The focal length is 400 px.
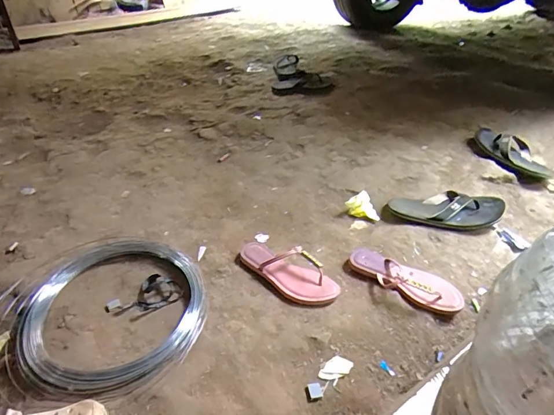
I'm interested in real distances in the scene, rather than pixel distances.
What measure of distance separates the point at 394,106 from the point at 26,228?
4.105 feet

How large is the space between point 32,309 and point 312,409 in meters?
0.536

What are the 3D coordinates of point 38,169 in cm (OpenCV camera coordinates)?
(-71.3, -11.3, 113.5)

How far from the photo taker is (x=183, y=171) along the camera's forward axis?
1110 millimetres

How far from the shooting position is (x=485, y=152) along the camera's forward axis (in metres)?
1.166

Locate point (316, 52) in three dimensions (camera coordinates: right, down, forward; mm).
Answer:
(184, -726, 1872)

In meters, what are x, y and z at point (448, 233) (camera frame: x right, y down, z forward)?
(0.393, 0.061, 0.941)

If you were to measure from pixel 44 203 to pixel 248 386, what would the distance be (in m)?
0.755

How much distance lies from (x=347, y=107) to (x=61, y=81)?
3.368 ft

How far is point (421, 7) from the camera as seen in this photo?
2096 millimetres

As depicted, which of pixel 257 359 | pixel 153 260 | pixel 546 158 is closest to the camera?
pixel 257 359

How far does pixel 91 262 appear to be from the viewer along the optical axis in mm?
830

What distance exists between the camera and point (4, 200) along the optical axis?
1015 mm

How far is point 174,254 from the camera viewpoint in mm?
830

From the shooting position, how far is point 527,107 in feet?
5.010

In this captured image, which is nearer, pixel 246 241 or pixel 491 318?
pixel 491 318

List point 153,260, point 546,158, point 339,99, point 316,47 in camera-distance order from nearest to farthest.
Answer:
point 153,260
point 546,158
point 339,99
point 316,47

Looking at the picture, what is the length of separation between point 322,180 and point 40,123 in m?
0.916

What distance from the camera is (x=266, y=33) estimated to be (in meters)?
2.003

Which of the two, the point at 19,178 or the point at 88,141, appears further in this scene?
the point at 88,141

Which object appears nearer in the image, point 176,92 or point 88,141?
point 88,141

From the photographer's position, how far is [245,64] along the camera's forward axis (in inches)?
67.65

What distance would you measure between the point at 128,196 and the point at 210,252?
1.027 ft
